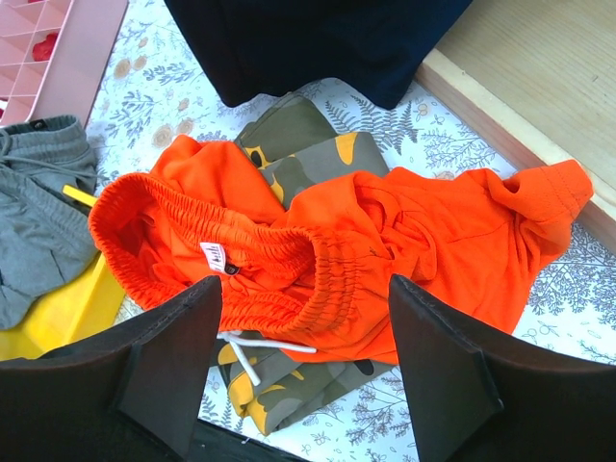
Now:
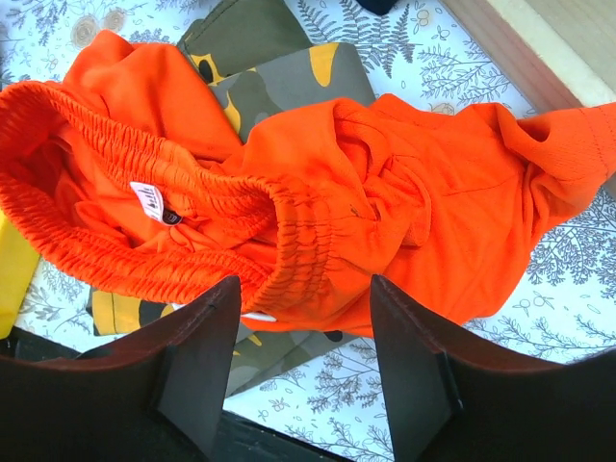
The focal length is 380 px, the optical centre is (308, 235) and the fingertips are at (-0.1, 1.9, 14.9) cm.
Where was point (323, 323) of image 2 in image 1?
[355, 350]
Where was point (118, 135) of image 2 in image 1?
[193, 207]
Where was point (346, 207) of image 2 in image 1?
[367, 248]
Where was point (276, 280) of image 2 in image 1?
[315, 300]
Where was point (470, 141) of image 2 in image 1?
[466, 198]
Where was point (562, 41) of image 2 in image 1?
[525, 121]
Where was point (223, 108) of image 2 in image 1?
[270, 185]
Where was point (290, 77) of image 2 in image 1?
[321, 159]
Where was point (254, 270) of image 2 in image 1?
[297, 305]
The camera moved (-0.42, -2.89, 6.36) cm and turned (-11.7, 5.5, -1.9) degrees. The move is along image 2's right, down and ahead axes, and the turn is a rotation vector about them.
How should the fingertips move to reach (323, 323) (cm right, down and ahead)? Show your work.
Same point in image 1: (355, 350)
Lens distortion: small
With the camera's turn undone = (355, 350) rotated by (11.7, -5.5, 1.9) degrees = (315, 269)
Disparity in y = 269 − 323 = -54 px
Pixels from centre = 269 − 235 = 34 px
Depth = (focal length × move down − pixels from centre × move ahead) ÷ disparity = (380 × (-2.89) − 34 × 6.36) ÷ (-54) = (-1098.2 − 216.24) ÷ (-54) = -1314.44 ÷ (-54) = 24.3 cm
Right of the camera = (x − centre x) × depth ÷ focal length = (323 − 308) × 24.3 ÷ 380 = 1.0 cm
Down from the camera = (y − centre y) × depth ÷ focal length = (323 − 235) × 24.3 ÷ 380 = 5.6 cm
Offset = (right, down, depth) − fingertips = (1.0, 5.6, 24.3) − (-0.1, 1.9, 14.9) = (1.1, 3.7, 9.4) cm
Would the fingertips close on that exact spot? no
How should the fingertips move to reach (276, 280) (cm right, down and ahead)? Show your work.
Same point in image 1: (315, 300)
Lens distortion: small
With the camera's turn undone = (315, 300) rotated by (11.7, -5.5, 1.9) degrees = (278, 221)
Disparity in y = 221 − 280 = -59 px
Pixels from centre = 221 − 235 = -14 px
Depth = (focal length × move down − pixels from centre × move ahead) ÷ disparity = (380 × (-2.89) − (-14) × 6.36) ÷ (-59) = (-1098.2 − (-89.04)) ÷ (-59) = -1009.16 ÷ (-59) = 17.1 cm
Right of the camera = (x − centre x) × depth ÷ focal length = (276 − 308) × 17.1 ÷ 380 = -1.4 cm
Down from the camera = (y − centre y) × depth ÷ focal length = (280 − 235) × 17.1 ÷ 380 = 2.0 cm
Offset = (right, down, depth) − fingertips = (-1.4, 2.0, 17.1) − (-0.1, 1.9, 14.9) = (-1.3, 0.1, 2.2) cm
Would the fingertips close on that exact spot? maybe
